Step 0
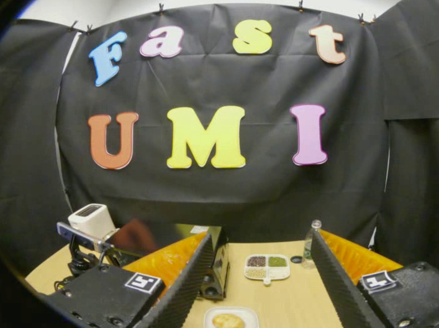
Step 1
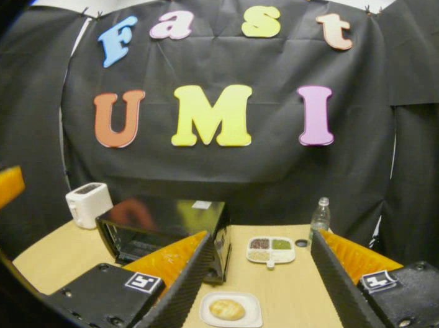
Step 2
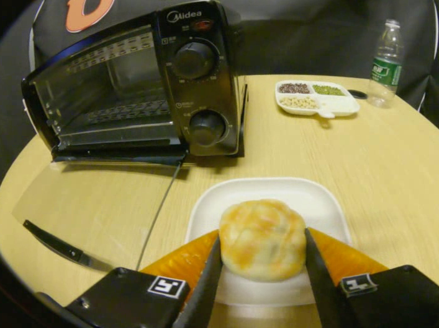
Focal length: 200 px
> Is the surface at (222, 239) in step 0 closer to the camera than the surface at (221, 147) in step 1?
yes
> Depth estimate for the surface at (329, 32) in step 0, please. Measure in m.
0.682m
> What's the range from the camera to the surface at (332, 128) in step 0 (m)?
0.764m
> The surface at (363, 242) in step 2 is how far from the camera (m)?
0.138m
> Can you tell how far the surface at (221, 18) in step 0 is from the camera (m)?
0.750m
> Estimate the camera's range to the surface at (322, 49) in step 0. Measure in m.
0.710m
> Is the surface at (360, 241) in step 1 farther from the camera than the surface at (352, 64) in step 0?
yes
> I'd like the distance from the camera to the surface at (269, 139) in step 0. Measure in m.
0.823m
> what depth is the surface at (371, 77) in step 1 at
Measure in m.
0.672m
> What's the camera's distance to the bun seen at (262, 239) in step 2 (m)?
0.121m
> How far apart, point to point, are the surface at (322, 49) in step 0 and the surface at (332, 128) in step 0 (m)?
0.465m
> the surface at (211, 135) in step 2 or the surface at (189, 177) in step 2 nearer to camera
the surface at (211, 135) in step 2
